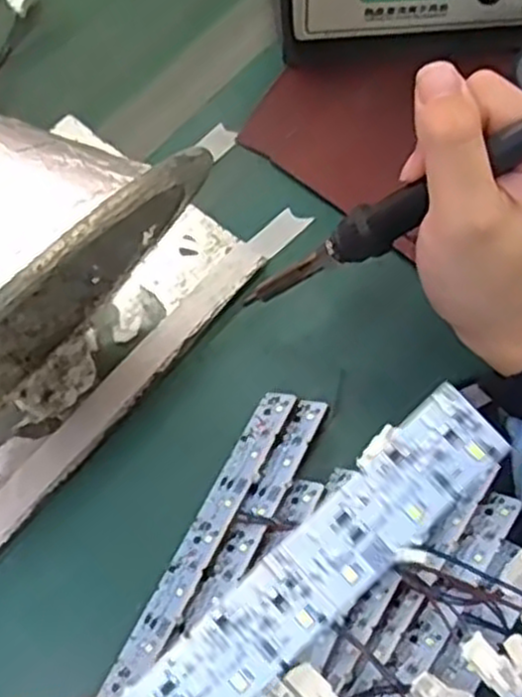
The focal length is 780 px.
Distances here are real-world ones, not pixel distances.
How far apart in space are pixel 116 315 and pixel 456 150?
0.197 metres

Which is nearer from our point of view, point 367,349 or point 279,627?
point 279,627

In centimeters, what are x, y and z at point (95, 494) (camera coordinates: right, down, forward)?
(-7.4, 6.6, 36.4)

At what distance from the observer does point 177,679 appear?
21.5cm

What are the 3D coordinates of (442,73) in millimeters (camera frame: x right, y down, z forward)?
(66, -99, 273)

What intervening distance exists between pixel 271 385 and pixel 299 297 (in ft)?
0.162

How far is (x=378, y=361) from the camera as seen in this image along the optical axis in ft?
1.260

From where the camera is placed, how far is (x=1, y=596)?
35.0 centimetres

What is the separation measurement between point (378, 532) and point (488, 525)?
5.91 inches

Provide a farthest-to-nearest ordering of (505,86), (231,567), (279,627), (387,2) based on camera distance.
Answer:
1. (387,2)
2. (231,567)
3. (505,86)
4. (279,627)

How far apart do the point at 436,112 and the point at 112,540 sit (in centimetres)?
22.8

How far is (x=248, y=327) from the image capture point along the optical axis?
39.0 centimetres

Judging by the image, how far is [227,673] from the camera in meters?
0.214

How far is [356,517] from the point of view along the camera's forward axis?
214 mm

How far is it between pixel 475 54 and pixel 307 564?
13.86 inches

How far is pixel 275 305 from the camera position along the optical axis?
0.393 metres

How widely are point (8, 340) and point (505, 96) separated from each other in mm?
230

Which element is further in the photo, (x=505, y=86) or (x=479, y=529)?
(x=479, y=529)

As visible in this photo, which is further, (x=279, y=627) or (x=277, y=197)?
(x=277, y=197)

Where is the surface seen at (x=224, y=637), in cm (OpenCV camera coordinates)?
(-0.9, 7.8, 21.5)

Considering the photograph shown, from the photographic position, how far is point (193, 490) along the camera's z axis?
36.1cm

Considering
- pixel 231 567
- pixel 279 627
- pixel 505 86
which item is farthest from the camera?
pixel 231 567

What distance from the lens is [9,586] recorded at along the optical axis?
0.351m
